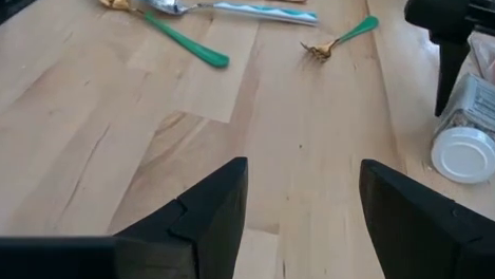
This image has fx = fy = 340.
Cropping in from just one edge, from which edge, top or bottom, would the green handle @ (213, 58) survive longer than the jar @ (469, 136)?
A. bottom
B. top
A
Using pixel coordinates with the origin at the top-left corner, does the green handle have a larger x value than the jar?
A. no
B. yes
A
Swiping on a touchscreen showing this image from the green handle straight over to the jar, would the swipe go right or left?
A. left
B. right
B
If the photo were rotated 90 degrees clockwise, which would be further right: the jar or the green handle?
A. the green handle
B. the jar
A
